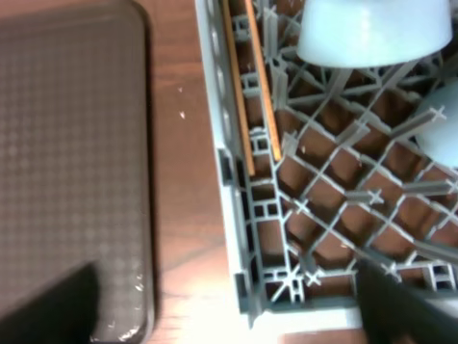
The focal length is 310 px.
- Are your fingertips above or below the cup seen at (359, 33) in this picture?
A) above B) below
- B
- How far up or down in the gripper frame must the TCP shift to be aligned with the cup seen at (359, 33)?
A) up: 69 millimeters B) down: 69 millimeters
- A
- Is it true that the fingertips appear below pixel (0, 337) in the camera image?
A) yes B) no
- B
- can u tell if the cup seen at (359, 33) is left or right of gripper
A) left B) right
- B
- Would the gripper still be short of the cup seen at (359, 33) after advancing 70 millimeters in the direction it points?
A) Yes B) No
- A
